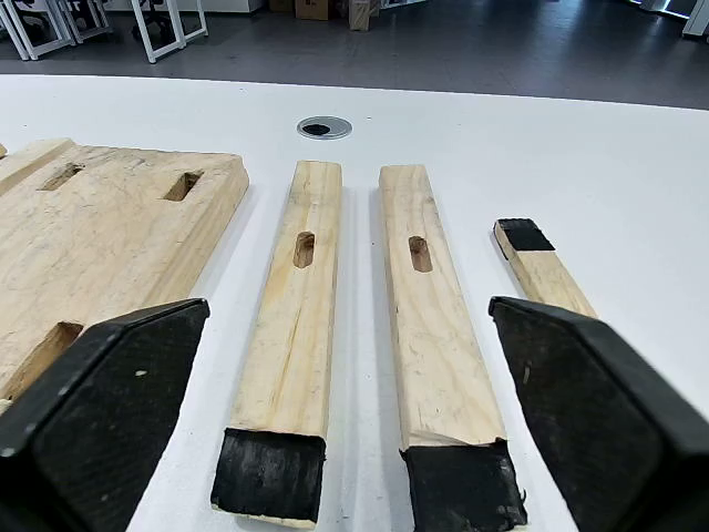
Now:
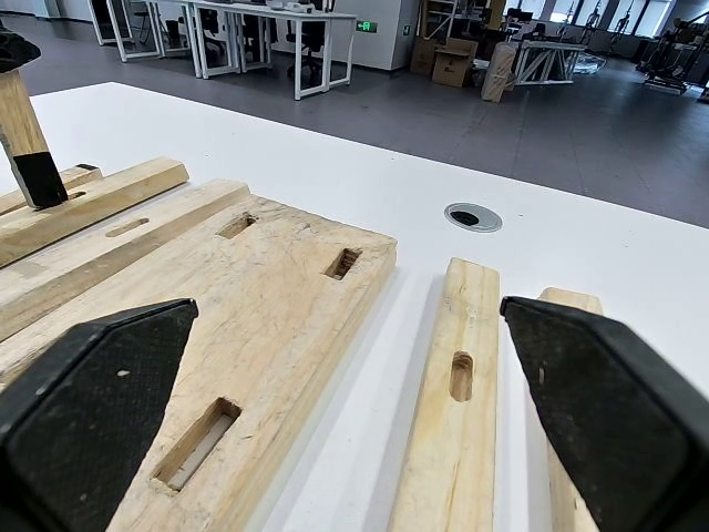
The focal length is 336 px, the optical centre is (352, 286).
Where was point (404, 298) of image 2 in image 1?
[262, 210]
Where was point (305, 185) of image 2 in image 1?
[145, 132]
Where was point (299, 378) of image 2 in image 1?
[141, 286]
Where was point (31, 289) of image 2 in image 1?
out of view
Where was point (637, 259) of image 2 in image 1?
[470, 134]
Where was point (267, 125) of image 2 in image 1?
[94, 82]
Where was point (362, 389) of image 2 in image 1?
[225, 290]
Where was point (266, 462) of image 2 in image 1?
hidden
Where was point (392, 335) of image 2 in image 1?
[251, 241]
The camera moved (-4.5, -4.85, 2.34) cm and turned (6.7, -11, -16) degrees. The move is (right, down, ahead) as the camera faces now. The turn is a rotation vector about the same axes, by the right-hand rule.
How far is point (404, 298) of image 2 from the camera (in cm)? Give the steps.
In image 1: (262, 210)
Lens distortion: small
With the camera's turn undone = (262, 210) rotated by (-6.7, 11, 16) degrees = (347, 240)
Parallax in y = 240 − 298 = -58 px
Pixels from centre = 240 − 286 = -46 px
Depth = (focal length × move down − pixels from centre × move ahead) / parallax = (336 × (-4.85) − (-46) × 2.34) / (-58) = (-1629.6 − (-107.64)) / (-58) = -1521.96 / (-58) = 26.2 cm
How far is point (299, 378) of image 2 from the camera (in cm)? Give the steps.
In image 1: (141, 286)
Lens distortion: small
With the camera's turn undone = (141, 286) rotated by (-6.7, 11, 16) degrees = (224, 279)
Parallax in y = 279 − 378 = -99 px
Pixels from centre = 279 − 286 = -7 px
Depth = (focal length × move down − pixels from centre × move ahead) / parallax = (336 × (-4.85) − (-7) × 2.34) / (-99) = (-1629.6 − (-16.38)) / (-99) = -1613.22 / (-99) = 16.3 cm
